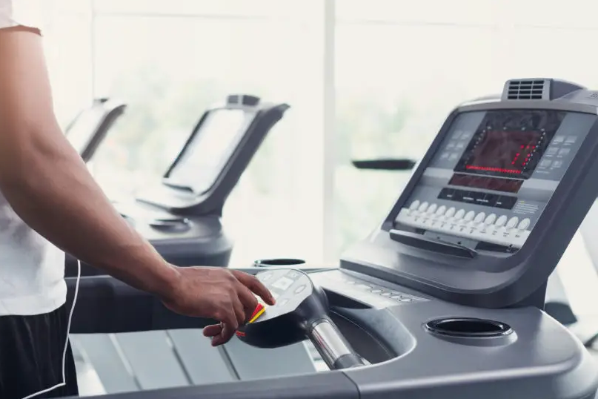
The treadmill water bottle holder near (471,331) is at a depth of 148.0 cm.
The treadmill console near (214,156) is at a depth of 280.9 cm.
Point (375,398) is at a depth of 128.6 cm.
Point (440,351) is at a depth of 139.1 cm.
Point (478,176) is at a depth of 177.0 cm.
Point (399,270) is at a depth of 175.7 cm.
